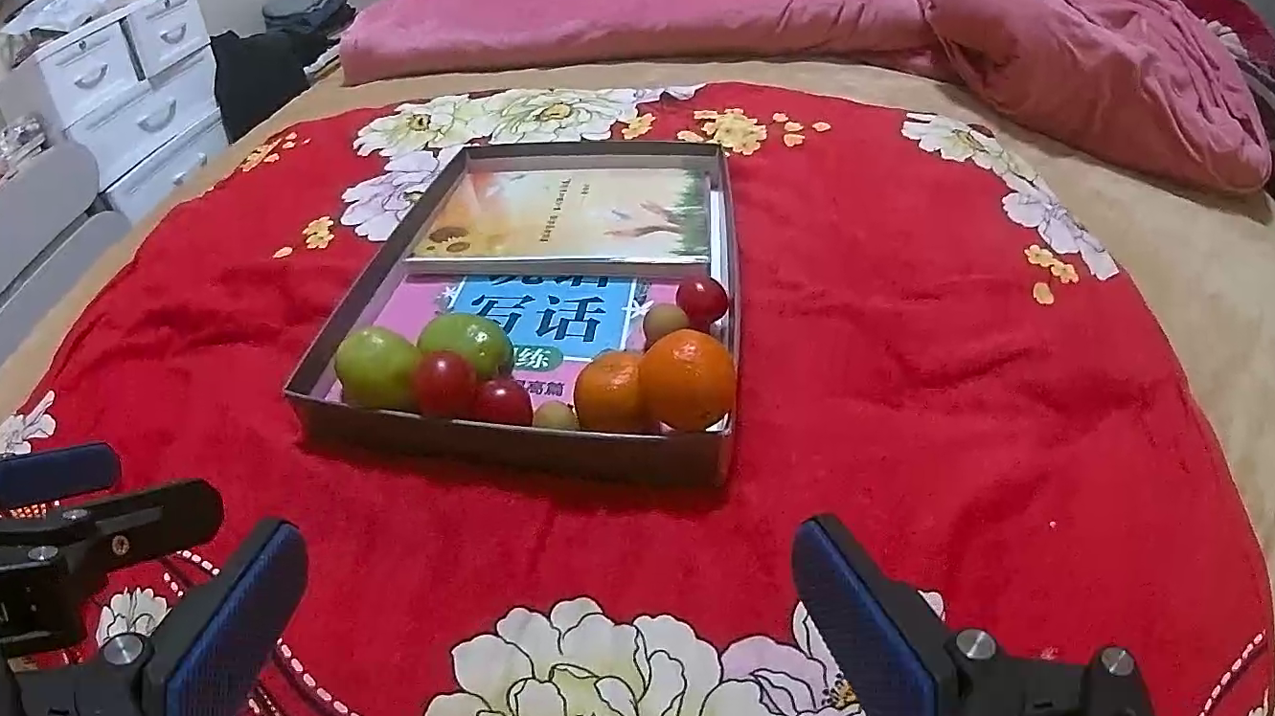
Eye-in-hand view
<question>Is the pixel column number of the green fruit at x=375, y=361 higher than that of the image's centre column? Format: JSON</question>
<answer>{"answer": "no"}</answer>
<question>Would the red tomato at x=444, y=383 sit on the right once the photo is rotated through 180 degrees? Format: JSON</question>
<answer>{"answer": "yes"}</answer>
<question>Hit the red tomato at x=444, y=383 from its right side, as seen in the image: would it move toward the picture's middle? Format: JSON</question>
<answer>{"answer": "no"}</answer>
